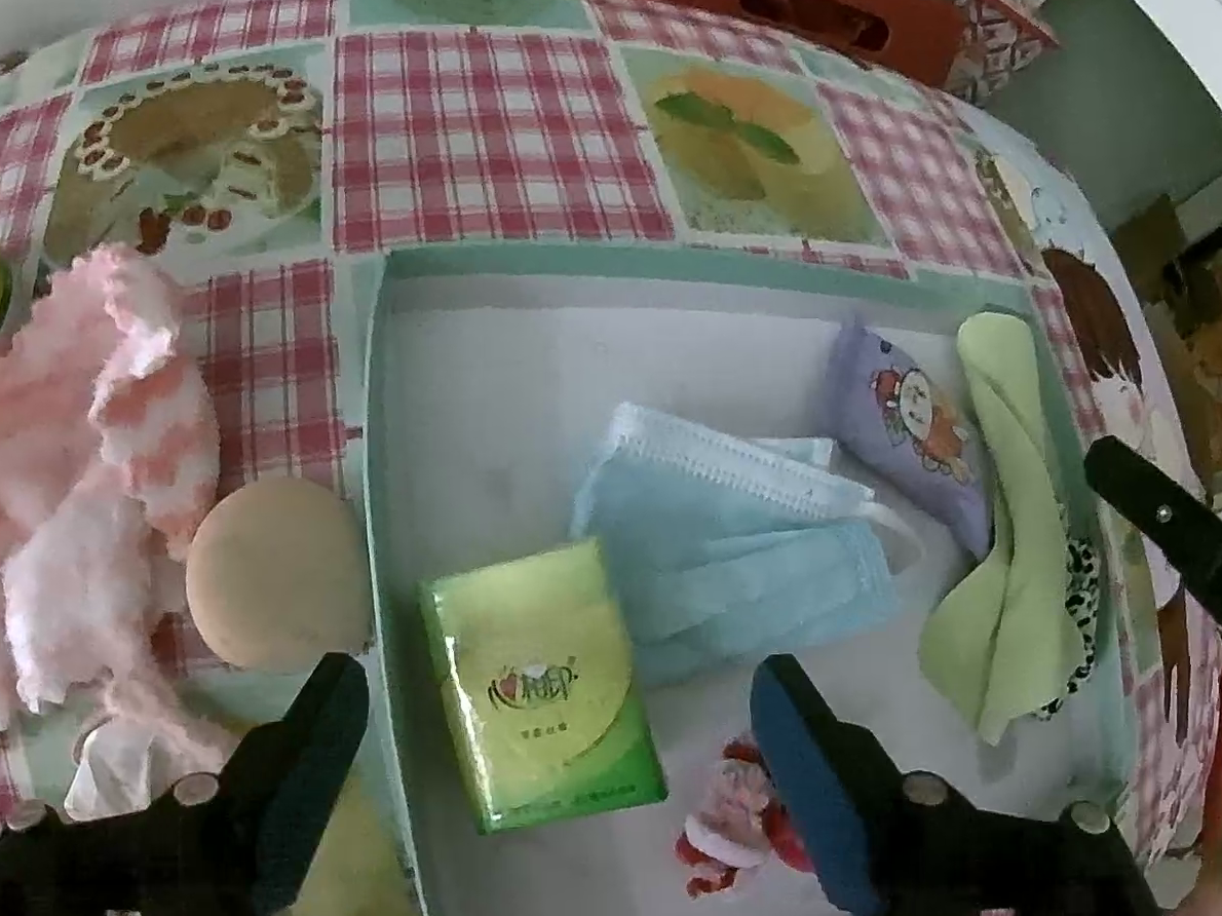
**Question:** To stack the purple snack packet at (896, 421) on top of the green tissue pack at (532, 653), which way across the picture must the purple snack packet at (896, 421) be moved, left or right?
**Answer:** left

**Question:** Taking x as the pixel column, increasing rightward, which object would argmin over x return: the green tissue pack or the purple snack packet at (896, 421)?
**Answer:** the green tissue pack

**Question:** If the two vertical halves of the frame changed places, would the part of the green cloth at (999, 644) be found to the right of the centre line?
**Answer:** no

